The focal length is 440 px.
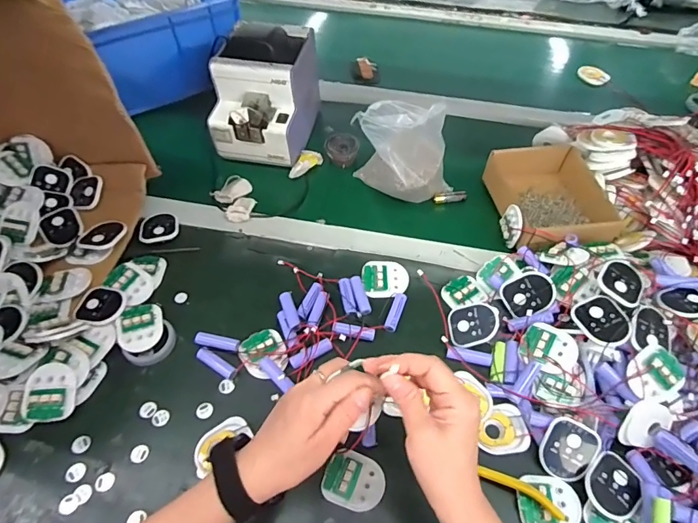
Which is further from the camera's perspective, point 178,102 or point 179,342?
point 178,102

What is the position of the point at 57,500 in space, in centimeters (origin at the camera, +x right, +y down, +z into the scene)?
(-27.6, 22.7, 42.2)

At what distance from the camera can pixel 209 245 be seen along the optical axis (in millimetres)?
602

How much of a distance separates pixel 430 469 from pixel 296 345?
22.9cm

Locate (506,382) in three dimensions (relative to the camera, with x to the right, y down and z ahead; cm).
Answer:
(17.1, 13.1, 46.9)

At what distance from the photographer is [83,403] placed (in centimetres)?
47.5

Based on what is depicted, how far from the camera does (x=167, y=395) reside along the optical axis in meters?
0.483

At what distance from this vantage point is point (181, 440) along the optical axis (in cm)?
45.6

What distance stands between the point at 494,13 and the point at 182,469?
1.049 m

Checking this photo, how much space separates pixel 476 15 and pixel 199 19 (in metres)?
0.605

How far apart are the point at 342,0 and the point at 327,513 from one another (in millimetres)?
1026

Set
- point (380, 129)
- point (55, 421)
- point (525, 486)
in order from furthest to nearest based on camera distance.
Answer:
point (380, 129) > point (55, 421) > point (525, 486)

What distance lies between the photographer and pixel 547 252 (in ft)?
1.761

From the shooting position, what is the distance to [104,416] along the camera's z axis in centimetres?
47.1

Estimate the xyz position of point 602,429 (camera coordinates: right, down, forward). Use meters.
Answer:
(0.259, 0.171, 0.439)

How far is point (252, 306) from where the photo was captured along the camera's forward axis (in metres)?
0.538

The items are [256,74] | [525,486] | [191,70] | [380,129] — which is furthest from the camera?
[191,70]

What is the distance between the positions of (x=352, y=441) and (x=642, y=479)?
0.277 metres

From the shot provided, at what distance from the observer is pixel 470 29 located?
3.236 feet

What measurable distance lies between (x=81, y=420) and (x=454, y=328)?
415 mm

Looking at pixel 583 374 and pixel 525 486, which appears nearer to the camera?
pixel 525 486

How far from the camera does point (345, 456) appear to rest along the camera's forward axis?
428 mm

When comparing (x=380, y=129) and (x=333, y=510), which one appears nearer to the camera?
(x=333, y=510)
